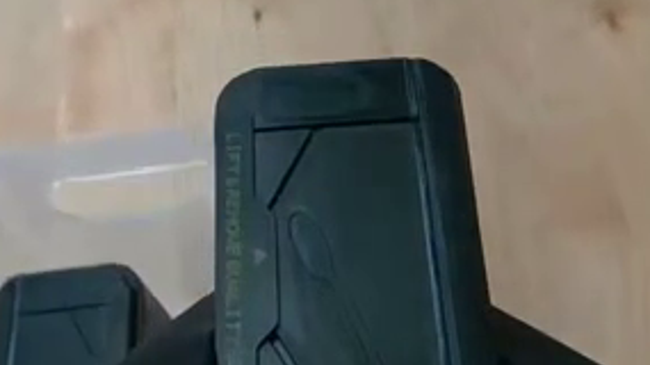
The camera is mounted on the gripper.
[request] Point (596, 231) is how far from the camera, in inches?
[reply] 9.2 inches.
[request] How far off is point (67, 85) from whoever took this picture, in inches?
[reply] 11.3 inches.
[request] distance camera point (197, 87)
Answer in inches.
[reply] 11.0 inches.
[request] Which is closer to where the photo was taken from, point (607, 110) or point (133, 37)?
[reply] Point (607, 110).
[request] Find the depth of point (17, 65). Answer in inches.
[reply] 11.6 inches.
[request] Work out how far point (302, 42) is from the camera's viewpoint. Answer in inches.
[reply] 11.2 inches.
